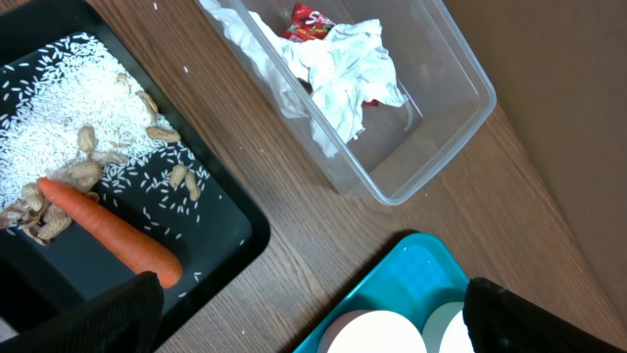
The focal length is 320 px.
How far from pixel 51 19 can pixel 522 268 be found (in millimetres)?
625

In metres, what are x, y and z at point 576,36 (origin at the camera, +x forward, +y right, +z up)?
(0.360, 0.299, 0.162)

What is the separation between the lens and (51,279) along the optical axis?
0.861ft

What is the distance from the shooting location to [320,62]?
32.1cm

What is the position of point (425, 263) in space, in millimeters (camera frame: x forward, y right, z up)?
(400, 140, -107)

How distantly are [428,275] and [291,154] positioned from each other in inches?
9.09

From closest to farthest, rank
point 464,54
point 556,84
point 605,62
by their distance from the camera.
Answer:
point 464,54, point 605,62, point 556,84

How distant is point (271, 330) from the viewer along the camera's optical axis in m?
0.33

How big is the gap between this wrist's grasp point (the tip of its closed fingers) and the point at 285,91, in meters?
0.24

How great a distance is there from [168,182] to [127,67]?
114 mm

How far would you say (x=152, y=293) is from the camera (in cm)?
9.0

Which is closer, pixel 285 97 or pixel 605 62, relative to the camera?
pixel 285 97

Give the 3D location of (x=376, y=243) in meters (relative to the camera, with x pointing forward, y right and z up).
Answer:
(0.380, 0.074, -0.078)

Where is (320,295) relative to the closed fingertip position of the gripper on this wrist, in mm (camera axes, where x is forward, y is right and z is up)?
(253, 7, -95)

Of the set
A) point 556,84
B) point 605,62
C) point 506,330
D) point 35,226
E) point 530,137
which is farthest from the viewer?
point 530,137

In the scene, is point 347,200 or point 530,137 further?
point 530,137

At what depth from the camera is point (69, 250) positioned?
268 mm

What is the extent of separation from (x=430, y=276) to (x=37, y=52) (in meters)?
0.47

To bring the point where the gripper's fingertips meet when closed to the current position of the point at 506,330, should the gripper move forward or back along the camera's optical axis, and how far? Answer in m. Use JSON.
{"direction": "back", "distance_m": 0.019}

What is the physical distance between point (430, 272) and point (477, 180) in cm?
14.9

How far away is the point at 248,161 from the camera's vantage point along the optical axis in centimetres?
33.4

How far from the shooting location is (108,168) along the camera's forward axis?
284 mm

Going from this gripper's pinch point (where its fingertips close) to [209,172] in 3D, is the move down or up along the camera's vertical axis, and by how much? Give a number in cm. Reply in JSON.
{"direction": "up", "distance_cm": 4.0}

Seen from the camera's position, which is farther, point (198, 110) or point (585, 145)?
point (585, 145)

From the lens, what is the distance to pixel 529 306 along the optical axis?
0.07m

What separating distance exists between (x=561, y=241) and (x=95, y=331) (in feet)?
2.04

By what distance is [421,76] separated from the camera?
0.38 m
